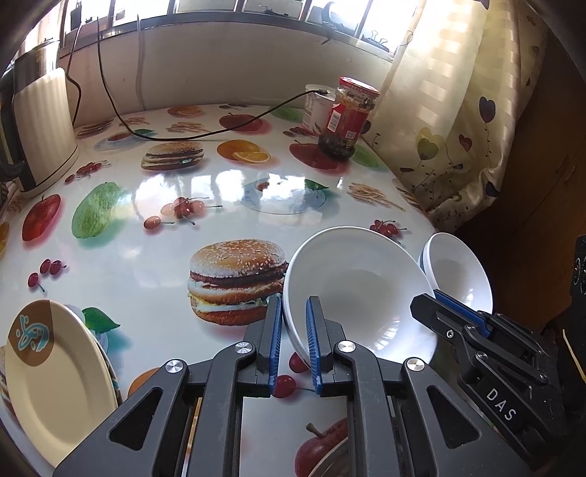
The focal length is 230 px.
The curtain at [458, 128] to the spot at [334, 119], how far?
My estimate is 15.7 in.

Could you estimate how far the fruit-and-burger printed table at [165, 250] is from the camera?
About 7.3 in.

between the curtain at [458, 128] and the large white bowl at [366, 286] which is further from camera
Probably the curtain.

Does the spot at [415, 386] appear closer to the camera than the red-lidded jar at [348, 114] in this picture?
yes

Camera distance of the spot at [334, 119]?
About 12.0 in.

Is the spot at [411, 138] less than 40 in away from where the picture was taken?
yes

